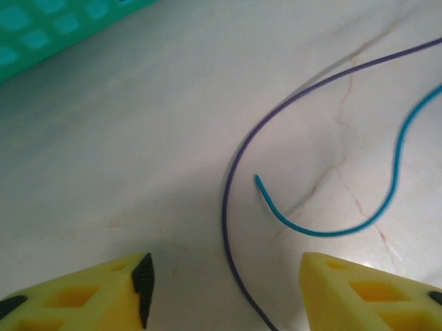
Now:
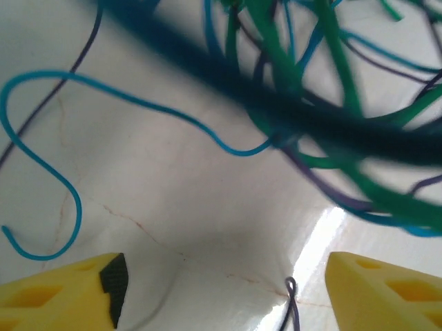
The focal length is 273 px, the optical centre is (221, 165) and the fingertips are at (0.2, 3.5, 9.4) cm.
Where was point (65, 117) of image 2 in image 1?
[351, 92]
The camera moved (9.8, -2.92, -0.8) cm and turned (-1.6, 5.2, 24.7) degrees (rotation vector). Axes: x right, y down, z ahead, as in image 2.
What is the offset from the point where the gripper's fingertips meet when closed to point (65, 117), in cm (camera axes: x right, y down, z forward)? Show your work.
Same point in image 1: (351, 92)
Lens distortion: small
Without the rotation = (351, 92) rotated by (1.6, -5.2, -24.7) degrees = (281, 45)
Disparity in x = 281 − 65 = 216 px
Pixels from centre = 281 − 221 = 60 px
Depth = (focal length × move right − pixels from centre × move ahead) ÷ disparity = (273 × 9.8 − 60 × (-0.8)) ÷ 216 = (2675.4 − (-48)) ÷ 216 = 2723.4 ÷ 216 = 12.6 cm
Right of the camera = (x − centre x) × depth ÷ focal length = (65 − 221) × 12.6 ÷ 273 = -7.2 cm
Down from the camera = (y − centre y) × depth ÷ focal length = (117 − 165) × 12.6 ÷ 273 = -2.2 cm
From the fingertips = (right, down, depth) − fingertips = (-7.2, -2.2, 12.6) − (0.2, 3.5, 9.4) = (-7.4, -5.7, 3.2) cm
Is that point where the fingertips would close? no
